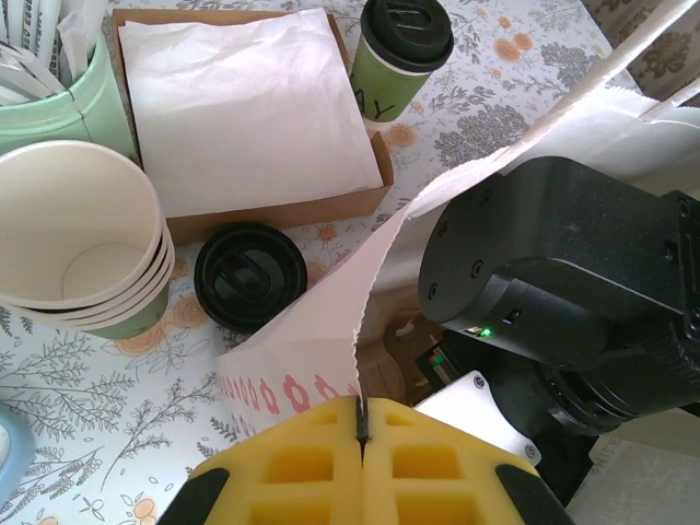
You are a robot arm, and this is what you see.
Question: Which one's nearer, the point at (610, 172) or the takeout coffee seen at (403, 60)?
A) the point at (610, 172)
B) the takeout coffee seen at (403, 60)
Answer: A

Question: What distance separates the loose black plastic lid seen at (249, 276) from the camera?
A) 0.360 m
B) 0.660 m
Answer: A

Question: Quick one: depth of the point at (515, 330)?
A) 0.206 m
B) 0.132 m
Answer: B

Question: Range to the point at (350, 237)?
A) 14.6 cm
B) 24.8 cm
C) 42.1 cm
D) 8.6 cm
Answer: C

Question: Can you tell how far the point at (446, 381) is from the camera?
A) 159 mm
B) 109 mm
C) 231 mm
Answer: C

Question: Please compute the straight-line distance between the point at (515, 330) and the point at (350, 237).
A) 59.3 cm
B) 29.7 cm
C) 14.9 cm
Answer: B

